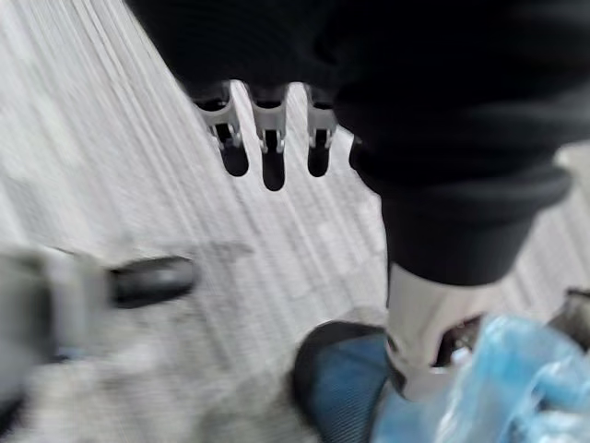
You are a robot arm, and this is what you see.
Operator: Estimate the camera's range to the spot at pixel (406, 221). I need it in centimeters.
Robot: Estimated at 5.5cm.
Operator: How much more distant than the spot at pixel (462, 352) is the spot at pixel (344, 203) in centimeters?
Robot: Around 51.9cm, I think.
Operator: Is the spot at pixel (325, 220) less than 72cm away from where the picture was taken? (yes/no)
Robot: yes
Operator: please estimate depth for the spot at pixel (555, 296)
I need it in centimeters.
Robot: Close to 89.0cm.
